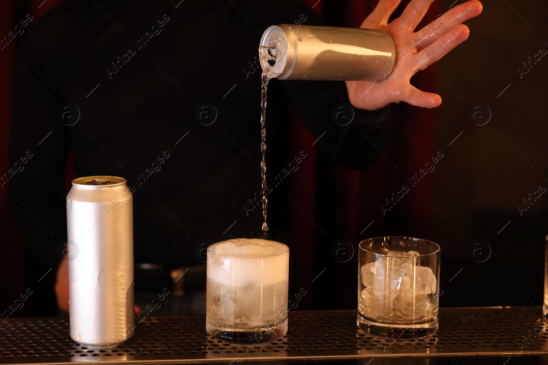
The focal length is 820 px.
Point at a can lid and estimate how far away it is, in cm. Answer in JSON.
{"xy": [100, 181], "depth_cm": 80.1}
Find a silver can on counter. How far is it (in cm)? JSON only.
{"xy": [101, 261], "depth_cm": 79.6}
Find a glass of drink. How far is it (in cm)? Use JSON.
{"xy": [247, 290], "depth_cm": 80.6}
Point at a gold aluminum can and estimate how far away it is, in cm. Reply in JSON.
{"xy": [326, 52], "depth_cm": 81.3}
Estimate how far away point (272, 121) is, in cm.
99.5
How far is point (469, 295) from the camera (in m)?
1.057
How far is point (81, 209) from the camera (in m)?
0.781
